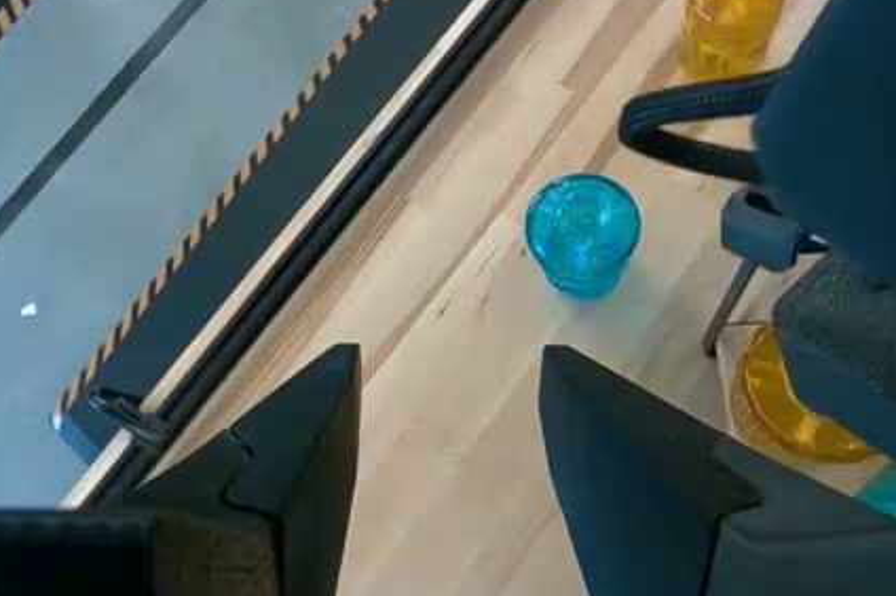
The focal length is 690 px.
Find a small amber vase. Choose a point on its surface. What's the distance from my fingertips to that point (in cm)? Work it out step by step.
Where the fingertips would meet: at (461, 377), depth ≈ 11.0 cm
Small amber vase: at (734, 9), depth ≈ 44.7 cm
Ahead = object depth - fingertip depth = 44.7 - 11.0 = 33.7 cm
Right of the fingertips ≈ 21.1 cm
Down from the fingertips ≈ -18.2 cm
Total distance = √(ahead² + right² + down²) = √(33.7² + 21.1² + (-18.2)²) = 43.7 cm
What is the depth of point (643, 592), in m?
0.072
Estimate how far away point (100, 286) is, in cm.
168.4
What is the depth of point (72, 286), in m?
1.706
